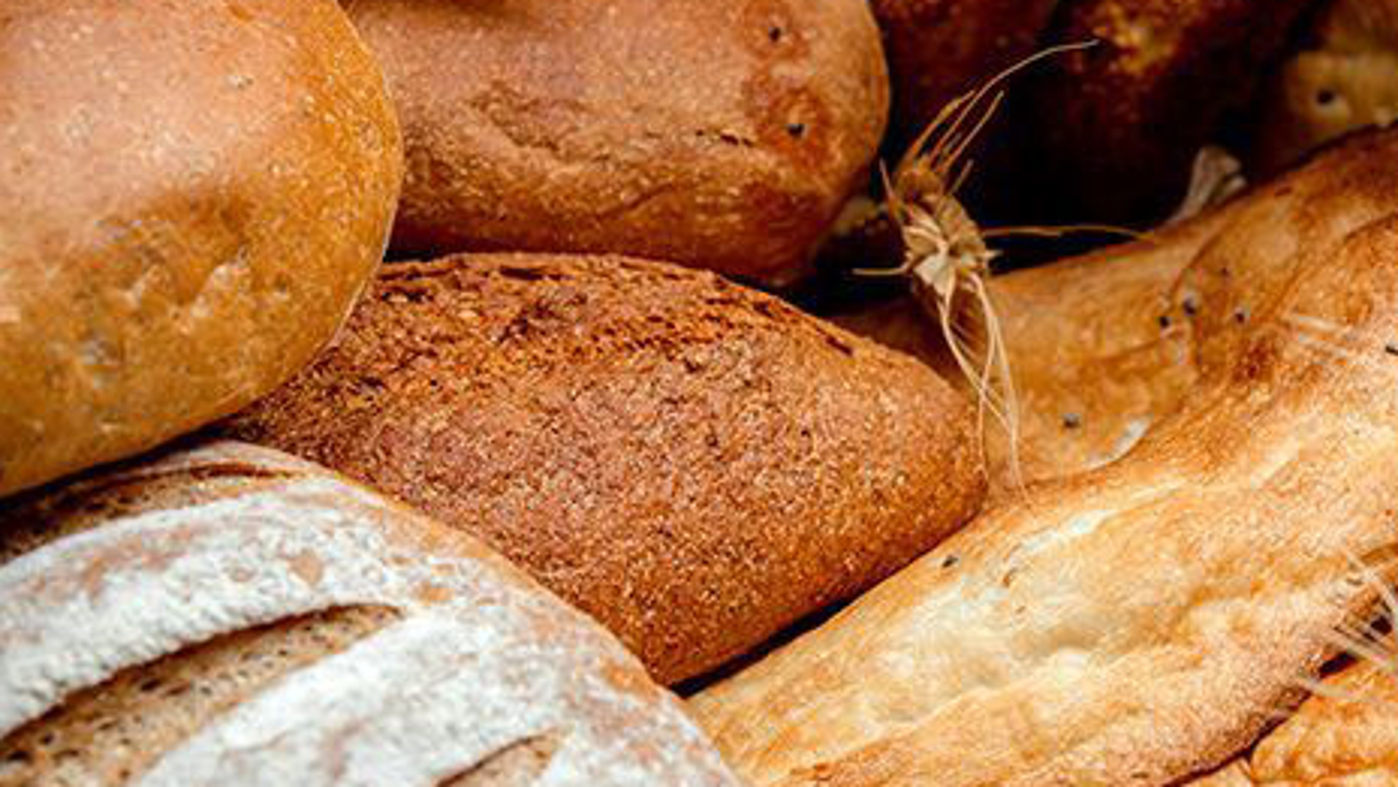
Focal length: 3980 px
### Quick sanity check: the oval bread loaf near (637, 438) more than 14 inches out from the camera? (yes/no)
Yes.

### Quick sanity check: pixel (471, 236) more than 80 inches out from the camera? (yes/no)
No.

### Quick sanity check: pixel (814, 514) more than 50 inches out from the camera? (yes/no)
No.

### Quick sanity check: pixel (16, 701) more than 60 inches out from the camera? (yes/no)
No.

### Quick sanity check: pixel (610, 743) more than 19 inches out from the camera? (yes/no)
Yes.

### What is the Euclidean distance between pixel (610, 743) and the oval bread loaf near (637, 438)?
Approximately 0.118 meters.

